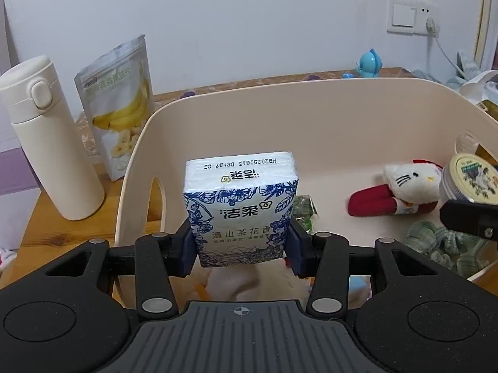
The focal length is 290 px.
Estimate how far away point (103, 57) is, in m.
0.278
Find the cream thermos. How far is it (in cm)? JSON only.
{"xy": [46, 139], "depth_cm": 22.9}
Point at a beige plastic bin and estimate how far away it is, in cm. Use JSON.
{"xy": [281, 104], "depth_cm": 26.2}
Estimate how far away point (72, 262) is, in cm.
8.1
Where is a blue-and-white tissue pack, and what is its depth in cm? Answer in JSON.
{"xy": [242, 205], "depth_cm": 11.3}
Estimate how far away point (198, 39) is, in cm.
50.3
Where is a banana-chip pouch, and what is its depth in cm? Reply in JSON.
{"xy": [120, 104], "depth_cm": 31.5}
